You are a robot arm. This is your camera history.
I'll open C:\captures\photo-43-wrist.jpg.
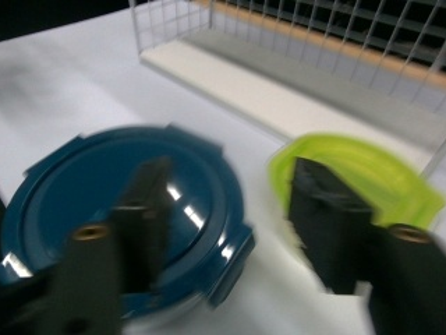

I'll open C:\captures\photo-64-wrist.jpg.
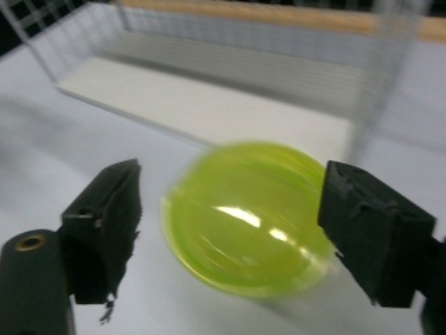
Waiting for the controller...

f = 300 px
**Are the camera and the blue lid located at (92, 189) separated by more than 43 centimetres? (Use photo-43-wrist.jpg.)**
No

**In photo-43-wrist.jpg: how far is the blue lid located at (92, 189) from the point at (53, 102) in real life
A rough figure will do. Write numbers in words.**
Twenty-four centimetres

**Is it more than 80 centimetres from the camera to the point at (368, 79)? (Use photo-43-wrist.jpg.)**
No

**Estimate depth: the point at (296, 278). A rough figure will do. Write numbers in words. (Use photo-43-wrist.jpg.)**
Twenty-three centimetres

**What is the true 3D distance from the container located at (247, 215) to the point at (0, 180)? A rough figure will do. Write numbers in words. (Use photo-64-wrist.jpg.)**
Thirty centimetres

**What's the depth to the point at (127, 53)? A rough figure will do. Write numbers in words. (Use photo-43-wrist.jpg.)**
Forty-eight centimetres

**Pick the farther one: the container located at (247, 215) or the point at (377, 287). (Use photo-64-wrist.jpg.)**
The container located at (247, 215)

